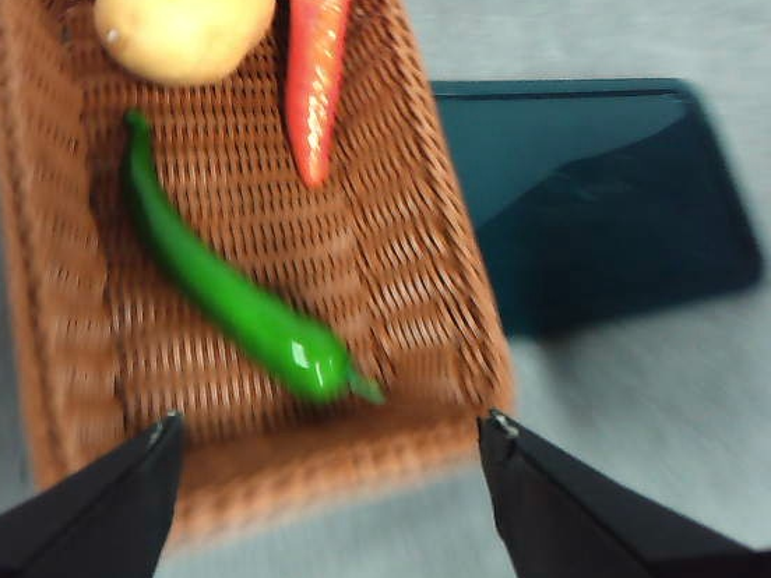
Query: In the camera image, the potato is present on which side of the green pepper near <300, 352>: right or left?
(A) left
(B) right
Result: A
Query: Is the potato farther from the right or left edge of the photo?
(A) right
(B) left
Result: A
Query: If you slide a card upward over the picture from the bottom, which of the green pepper near <300, 352> or the potato disappears later?
(A) the green pepper
(B) the potato
Result: B
